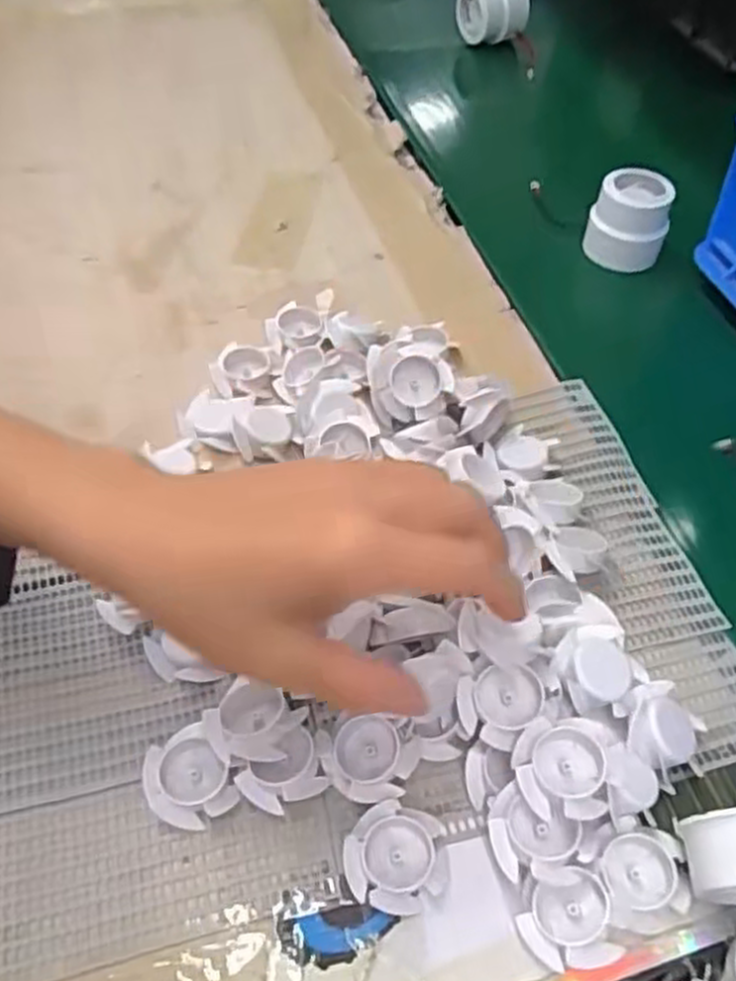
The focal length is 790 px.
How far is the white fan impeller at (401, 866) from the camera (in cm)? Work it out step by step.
Edge pixels: (393, 802), (393, 915)
Physical size ≈ 4.5 cm
Size in pixels = 915 − 802 = 113 px
Depth = focal length × physical size / size in pixels = 790 × 4.5 / 113 = 31.5 cm
